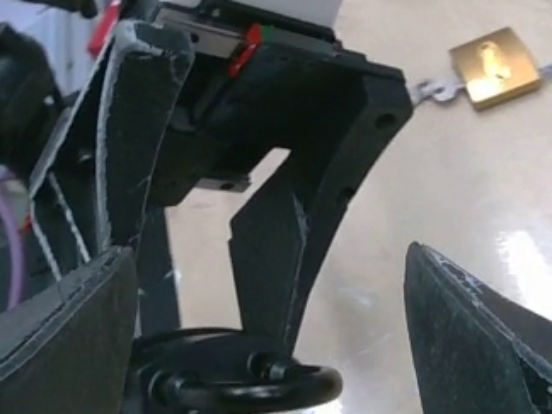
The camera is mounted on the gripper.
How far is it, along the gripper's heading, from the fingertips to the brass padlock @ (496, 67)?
266 mm
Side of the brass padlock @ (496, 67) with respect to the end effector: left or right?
Right
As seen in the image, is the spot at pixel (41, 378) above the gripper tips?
No
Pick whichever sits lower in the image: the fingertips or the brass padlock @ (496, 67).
The fingertips
